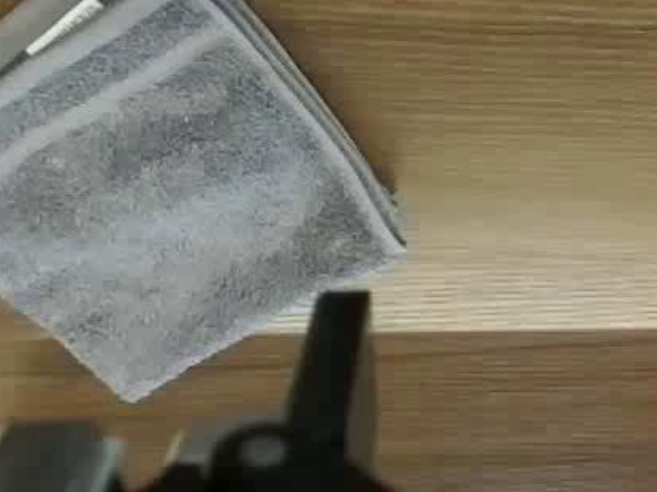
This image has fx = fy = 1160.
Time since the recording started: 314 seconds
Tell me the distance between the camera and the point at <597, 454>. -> 63.8 centimeters.
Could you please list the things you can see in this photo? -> I can see a folded grey towel with a white tag, a wood-grain surface, and blurry dark gripper parts at the bottom.
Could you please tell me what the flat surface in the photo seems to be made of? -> Wood or wood-look laminate
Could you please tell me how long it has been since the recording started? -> It has been 314 seconds since the recording started.
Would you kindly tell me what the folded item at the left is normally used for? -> It is normally used for drying or wiping things.
